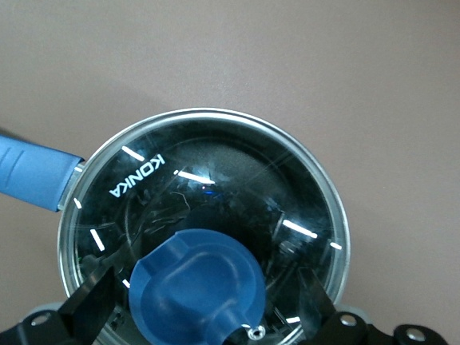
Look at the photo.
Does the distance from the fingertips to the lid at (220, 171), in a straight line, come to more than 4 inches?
no
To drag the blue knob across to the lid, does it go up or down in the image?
up
